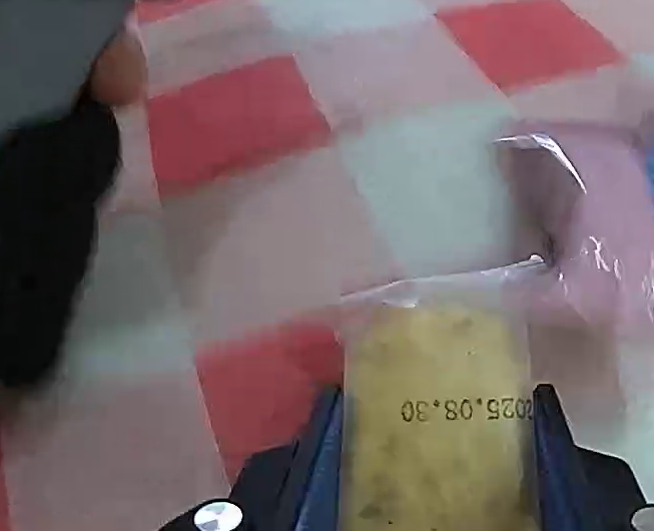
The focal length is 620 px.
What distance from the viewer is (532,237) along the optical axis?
15.6 centimetres

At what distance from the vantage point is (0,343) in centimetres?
10.7

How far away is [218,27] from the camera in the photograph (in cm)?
23.9

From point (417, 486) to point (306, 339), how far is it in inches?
2.05

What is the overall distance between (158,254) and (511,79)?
12.8 cm

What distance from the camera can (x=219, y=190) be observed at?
18.1cm

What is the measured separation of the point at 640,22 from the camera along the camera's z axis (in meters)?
0.215

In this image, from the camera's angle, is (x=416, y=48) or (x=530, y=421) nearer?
(x=530, y=421)

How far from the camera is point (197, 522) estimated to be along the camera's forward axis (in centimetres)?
8.0

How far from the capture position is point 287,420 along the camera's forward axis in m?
0.135

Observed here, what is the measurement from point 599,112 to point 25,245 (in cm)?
17.1

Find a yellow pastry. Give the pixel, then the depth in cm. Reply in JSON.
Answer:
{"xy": [433, 469], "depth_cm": 10.5}

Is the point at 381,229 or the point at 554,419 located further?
the point at 381,229

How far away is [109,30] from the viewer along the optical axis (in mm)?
115

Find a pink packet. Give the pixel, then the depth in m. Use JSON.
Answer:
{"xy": [603, 228], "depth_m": 0.124}

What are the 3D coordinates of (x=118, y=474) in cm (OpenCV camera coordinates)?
(-4.9, 4.7, 13.2)

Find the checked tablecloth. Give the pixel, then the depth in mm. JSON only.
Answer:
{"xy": [538, 38], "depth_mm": 212}

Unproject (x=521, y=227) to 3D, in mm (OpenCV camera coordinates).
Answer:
(52, -10, 159)

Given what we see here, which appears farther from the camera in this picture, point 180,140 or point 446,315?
point 180,140

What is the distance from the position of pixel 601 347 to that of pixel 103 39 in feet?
0.425
